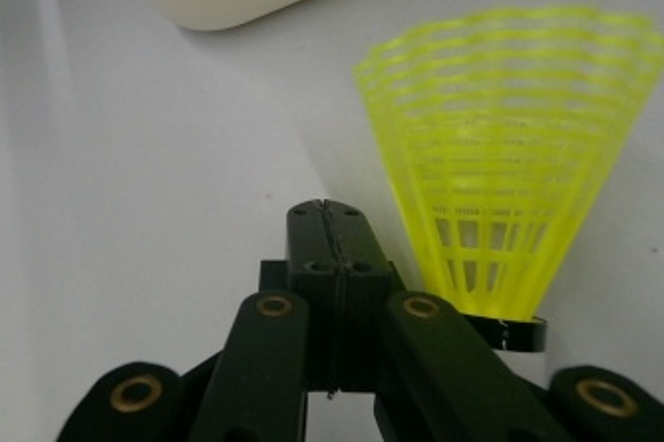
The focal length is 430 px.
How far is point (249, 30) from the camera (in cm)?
16.7
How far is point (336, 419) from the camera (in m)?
0.103
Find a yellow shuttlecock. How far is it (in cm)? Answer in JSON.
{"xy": [505, 90], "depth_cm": 10.8}
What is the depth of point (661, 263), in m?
0.109
